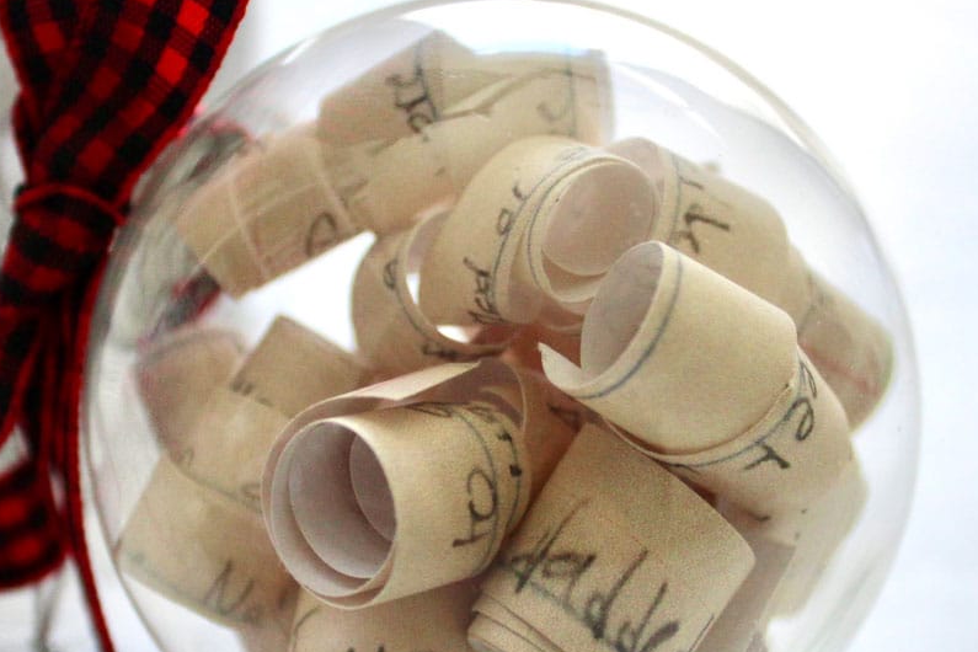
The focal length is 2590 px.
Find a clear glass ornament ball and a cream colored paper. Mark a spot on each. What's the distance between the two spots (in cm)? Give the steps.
Clear glass ornament ball: pixel (457, 394), depth ≈ 23.5 cm
Cream colored paper: pixel (605, 584), depth ≈ 22.8 cm
Gap in the image plane ≈ 2.1 cm
Depth gap = 23.5 - 22.8 = 0.7 cm
Total distance = √(gap in the image plane² + depth gap²) = √(2.1² + 0.7²) = 2.2 cm
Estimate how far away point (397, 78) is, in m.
0.25
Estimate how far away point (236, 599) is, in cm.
24.7
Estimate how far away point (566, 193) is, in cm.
23.4
